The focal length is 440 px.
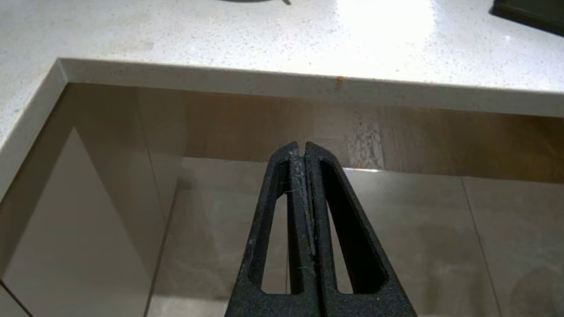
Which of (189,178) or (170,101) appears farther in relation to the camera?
(189,178)

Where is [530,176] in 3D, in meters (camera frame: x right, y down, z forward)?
(0.897, 0.067, 1.634)

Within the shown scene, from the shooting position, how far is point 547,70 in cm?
57.1

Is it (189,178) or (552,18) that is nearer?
(552,18)

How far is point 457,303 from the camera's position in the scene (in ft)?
4.16

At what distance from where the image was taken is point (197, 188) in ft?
4.86

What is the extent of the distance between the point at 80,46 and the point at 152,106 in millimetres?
511

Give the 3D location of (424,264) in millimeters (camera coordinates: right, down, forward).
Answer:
(432, 322, 1347)

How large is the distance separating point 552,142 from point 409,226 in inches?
30.73

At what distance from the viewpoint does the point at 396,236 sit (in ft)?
4.63

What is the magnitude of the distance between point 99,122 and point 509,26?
628 mm

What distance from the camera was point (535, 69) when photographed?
57.0 centimetres

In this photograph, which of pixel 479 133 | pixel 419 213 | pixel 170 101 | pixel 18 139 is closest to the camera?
pixel 18 139

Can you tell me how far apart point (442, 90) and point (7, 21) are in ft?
1.84

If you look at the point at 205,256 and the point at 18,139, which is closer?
the point at 18,139

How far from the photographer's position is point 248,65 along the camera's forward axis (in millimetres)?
536

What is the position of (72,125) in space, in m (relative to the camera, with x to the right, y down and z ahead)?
(-0.290, -0.046, 0.608)

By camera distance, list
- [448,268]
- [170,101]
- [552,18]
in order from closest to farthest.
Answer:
[552,18], [170,101], [448,268]

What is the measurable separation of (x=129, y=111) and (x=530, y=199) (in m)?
1.36

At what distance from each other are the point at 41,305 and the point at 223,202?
2.962ft

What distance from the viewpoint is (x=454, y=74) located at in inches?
21.76

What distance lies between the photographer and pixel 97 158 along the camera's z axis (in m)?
0.72

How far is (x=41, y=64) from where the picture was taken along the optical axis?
1.693ft
